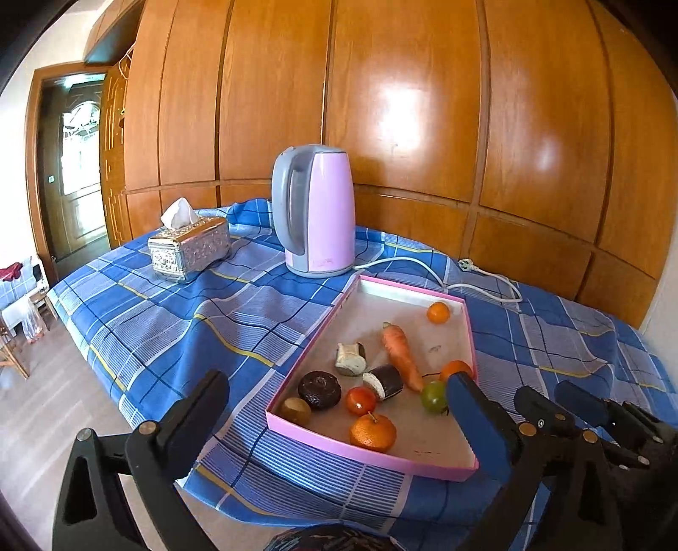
less depth (the pink-rimmed tray at pixel <373, 456> vs the pink kettle at pixel <316, 212>) = pink-rimmed tray
the silver tissue box at pixel <189, 250> z distance from camera (mm) = 446
real distance the green tomato at pixel <433, 396> to the pink-rimmed tray at pixel <373, 456> (mm) = 89
the carrot at pixel <401, 354> vs the dark round fruit at pixel <320, 389> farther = carrot
the kiwi at pixel <295, 409> depth (from camera) (mm) = 208
d(the kiwi at pixel <295, 409>, the carrot at pixel <401, 354>) (mm) = 134
Euclidean distance the spot at <313, 341> to the silver tissue box at pixel <189, 250> (mm) = 337
Euclidean the spot at <373, 212>–the dark round fruit at pixel <320, 389> (mm) = 500
